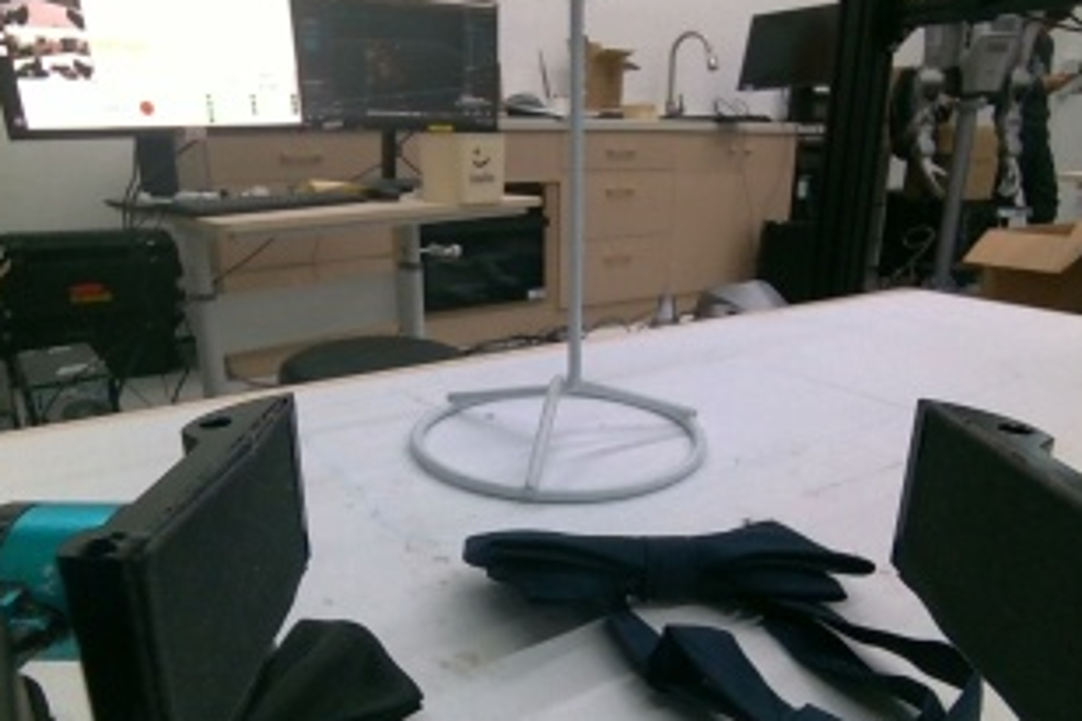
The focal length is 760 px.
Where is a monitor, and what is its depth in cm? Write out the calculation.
Location: (397, 50)
Endpoints: (299, 55), (495, 63)
Size in pixels = sqrt((495 - 299)**2 + (63 - 55)**2) = 196 px
Physical size ~ 50.3 cm
Depth = focal length * physical size / size in pixels = 760 * 50.3 / 196 = 195.0 cm
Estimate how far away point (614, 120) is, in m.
2.916
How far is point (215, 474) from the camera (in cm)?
7.8
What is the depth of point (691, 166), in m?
3.169
